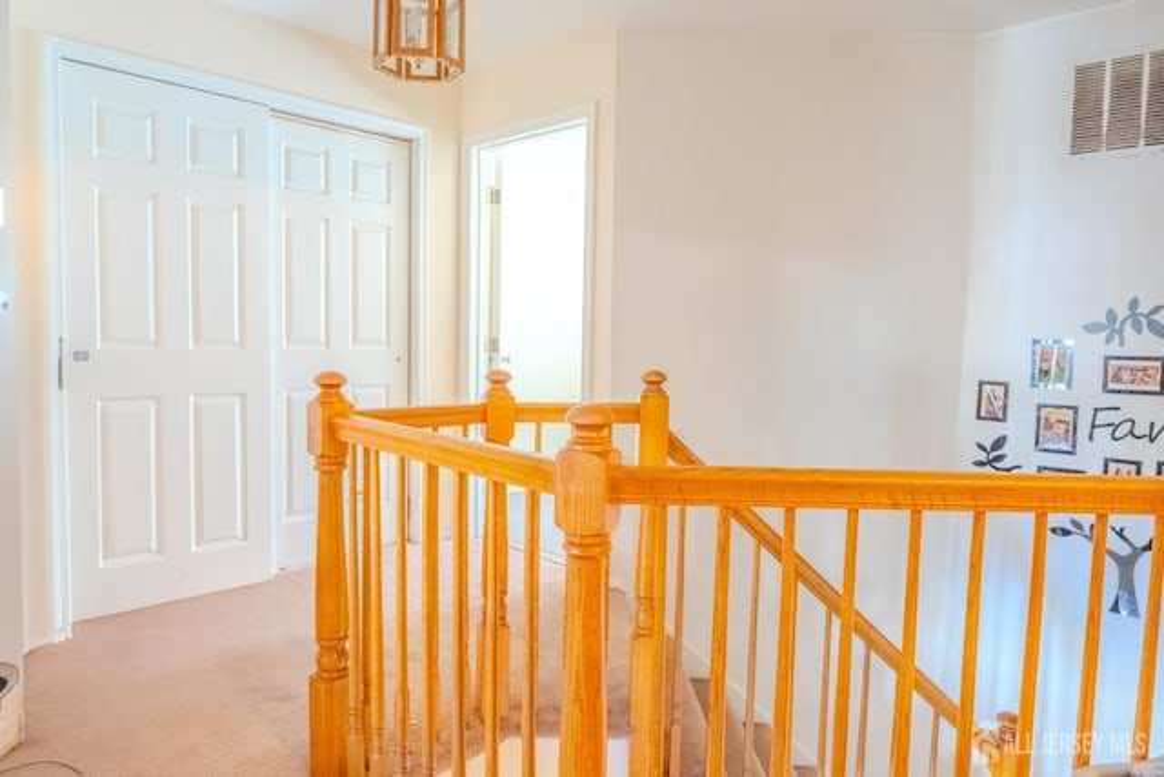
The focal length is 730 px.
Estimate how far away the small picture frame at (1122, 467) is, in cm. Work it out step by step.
Edge pixels: (1103, 465), (1142, 468)
Real span: about 14.2 cm
Apparent span = sqrt((1142 - 1103)^2 + (468 - 465)^2) = 39 px
Distance = focal length * real span / apparent span = 730 * 14.2 / 39 = 265.8 cm
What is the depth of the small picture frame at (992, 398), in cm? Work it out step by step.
Edge pixels: (992, 380), (992, 422)
Real span: about 16.8 cm
Apparent span = 422 - 380 = 42 px
Distance = focal length * real span / apparent span = 730 * 16.8 / 42 = 292.0 cm
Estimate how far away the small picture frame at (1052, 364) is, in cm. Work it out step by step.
Edge pixels: (1051, 338), (1051, 390)
Real span: about 19.9 cm
Apparent span = 390 - 338 = 52 px
Distance = focal length * real span / apparent span = 730 * 19.9 / 52 = 279.4 cm
